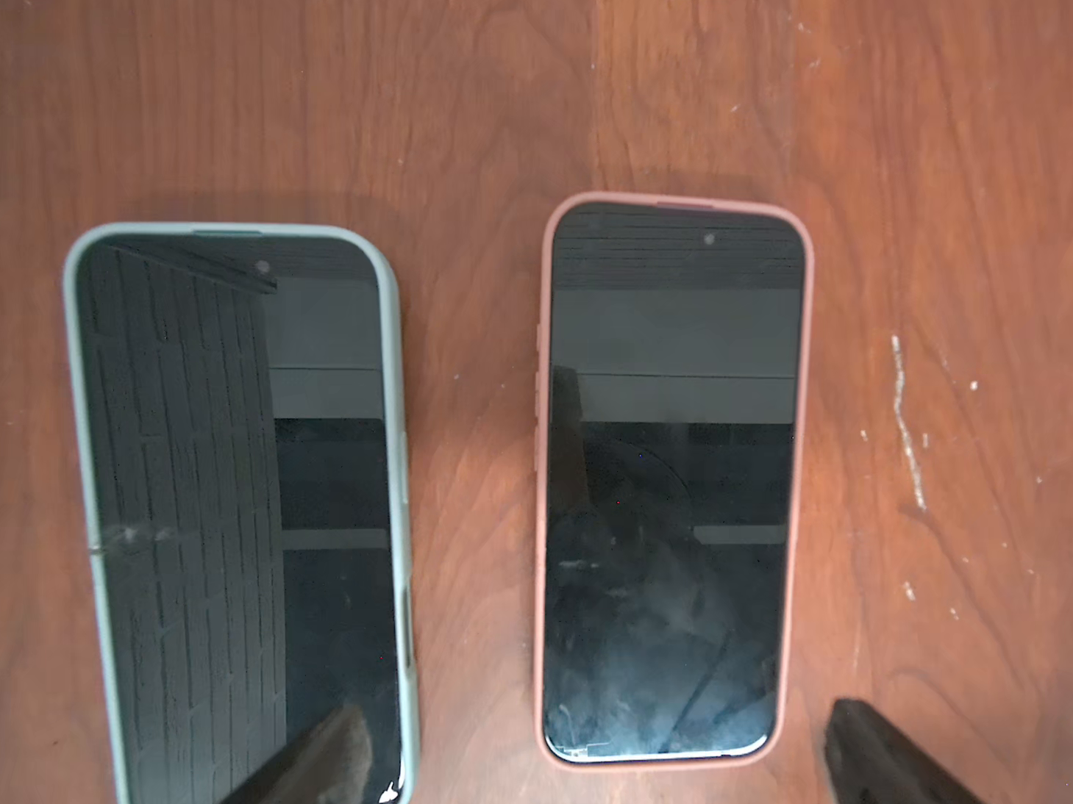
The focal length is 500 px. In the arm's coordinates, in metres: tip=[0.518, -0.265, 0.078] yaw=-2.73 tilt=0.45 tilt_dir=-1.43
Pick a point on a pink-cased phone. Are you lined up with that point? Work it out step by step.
Pink-cased phone: pixel (746, 208)
Spot straight below the gripper: (581, 609)
Gap right in the picture: about 0.046 m
Gap up in the picture: about 0.108 m
Picture right, in the arm's axes = (cos(yaw), sin(yaw)) = (cos(-2.73), sin(-2.73)) = (-0.916, -0.400)
Picture up, in the arm's axes = (-sin(yaw), cos(yaw)) = (0.400, -0.916)
Move = gap right * picture right + gap up * picture up = 0.046 * (-0.916, -0.400) + 0.108 * (0.400, -0.916) = (0.001, -0.117) m
Goal = tip + move = (0.518, -0.265) + (0.001, -0.117) = (0.519, -0.382) m
Distance to move = sqrt(0.001^2 + (-0.117)^2) = 0.117 m
Lined up (within 0.02 m)? 0.117 >= 0.02, so no
